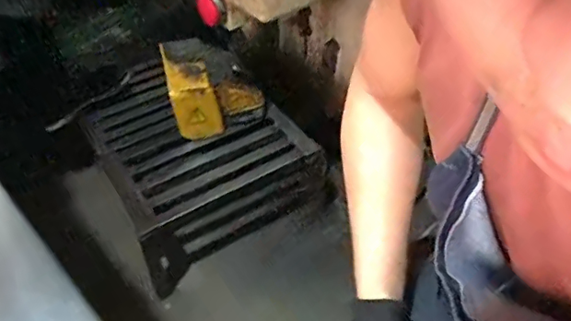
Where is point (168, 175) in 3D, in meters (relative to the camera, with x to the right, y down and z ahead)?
(-0.264, 0.034, 1.207)

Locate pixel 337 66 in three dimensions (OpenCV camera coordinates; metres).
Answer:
(0.139, -0.250, 1.423)

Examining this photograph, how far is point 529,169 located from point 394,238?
20.1 centimetres

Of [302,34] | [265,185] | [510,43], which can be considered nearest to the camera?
[510,43]

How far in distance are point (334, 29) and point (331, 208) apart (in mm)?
470

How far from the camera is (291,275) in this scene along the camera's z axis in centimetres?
137.4

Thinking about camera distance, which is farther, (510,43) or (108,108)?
(108,108)

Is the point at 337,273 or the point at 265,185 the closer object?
the point at 265,185

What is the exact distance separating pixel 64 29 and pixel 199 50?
1.021ft

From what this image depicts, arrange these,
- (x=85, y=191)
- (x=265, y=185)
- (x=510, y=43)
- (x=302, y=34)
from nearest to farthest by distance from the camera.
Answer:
(x=510, y=43) < (x=85, y=191) < (x=265, y=185) < (x=302, y=34)

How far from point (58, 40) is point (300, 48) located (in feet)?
1.95

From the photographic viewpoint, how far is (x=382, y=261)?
475 mm

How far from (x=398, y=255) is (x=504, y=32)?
24.3 cm

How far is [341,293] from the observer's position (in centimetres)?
144.7

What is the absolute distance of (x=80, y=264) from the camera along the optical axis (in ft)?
3.71

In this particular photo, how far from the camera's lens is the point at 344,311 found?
1.46 m

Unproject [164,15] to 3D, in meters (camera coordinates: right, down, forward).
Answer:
(-0.306, -0.366, 1.343)

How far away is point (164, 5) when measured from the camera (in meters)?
1.32

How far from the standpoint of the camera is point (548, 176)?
284 mm

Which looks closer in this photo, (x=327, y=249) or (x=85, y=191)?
(x=85, y=191)

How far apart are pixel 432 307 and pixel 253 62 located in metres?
0.95

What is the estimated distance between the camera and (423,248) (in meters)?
0.59

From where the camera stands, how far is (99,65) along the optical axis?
139.5 centimetres
